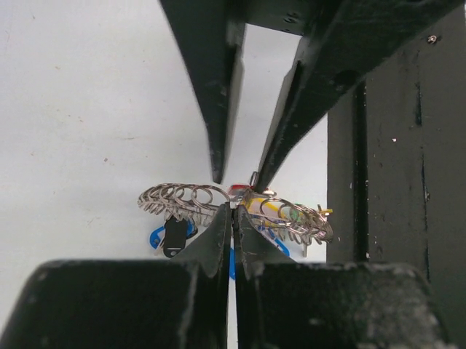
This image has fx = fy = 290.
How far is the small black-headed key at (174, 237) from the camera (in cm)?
31.8
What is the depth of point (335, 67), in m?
0.08
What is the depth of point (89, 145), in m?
0.32
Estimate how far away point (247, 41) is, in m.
0.34
